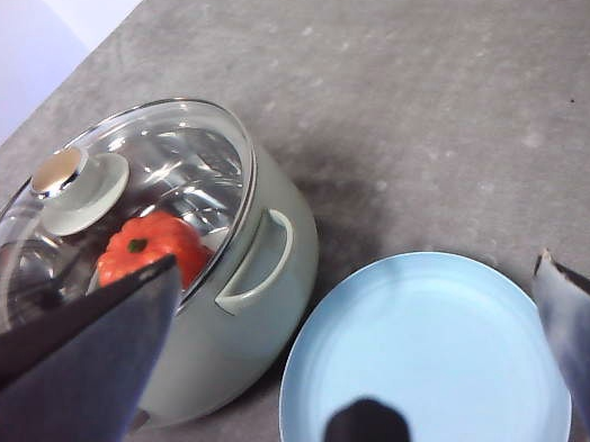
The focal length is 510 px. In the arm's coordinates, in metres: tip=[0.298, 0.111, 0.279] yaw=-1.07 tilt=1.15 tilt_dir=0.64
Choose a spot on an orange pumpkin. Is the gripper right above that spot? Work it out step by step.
Orange pumpkin: at (152, 243)
Going straight down, the gripper lands: below the picture
Offset right in the picture ≈ -0.216 m
Offset up in the picture ≈ 0.159 m
Picture right, in the arm's axes = (cos(yaw), sin(yaw)) = (cos(-1.07), sin(-1.07)) = (0.480, -0.877)
Picture up, in the arm's axes = (-sin(yaw), cos(yaw)) = (0.877, 0.480)
Move = offset right * picture right + offset up * picture up = -0.216 * (0.480, -0.877) + 0.159 * (0.877, 0.480) = (0.036, 0.266) m
Goal = tip + move = (0.298, 0.111) + (0.036, 0.266) = (0.334, 0.377) m
Length of the move = sqrt(0.036^2 + 0.266^2) = 0.268 m
Lined up (within 0.02 m)? 0.268 >= 0.02, so no
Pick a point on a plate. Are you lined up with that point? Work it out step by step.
Plate: at (423, 352)
Going straight down, the gripper lands: below the picture
Offset right in the picture ≈ -0.023 m
Offset up in the picture ≈ 0.090 m
Picture right, in the arm's axes = (cos(yaw), sin(yaw)) = (cos(-1.07), sin(-1.07)) = (0.480, -0.877)
Picture up, in the arm's axes = (-sin(yaw), cos(yaw)) = (0.877, 0.480)
Move = offset right * picture right + offset up * picture up = -0.023 * (0.480, -0.877) + 0.090 * (0.877, 0.480) = (0.068, 0.063) m
Goal = tip + move = (0.298, 0.111) + (0.068, 0.063) = (0.366, 0.174) m
Length of the move = sqrt(0.068^2 + 0.063^2) = 0.093 m
Lined up (within 0.02 m)? 0.093 >= 0.02, so no
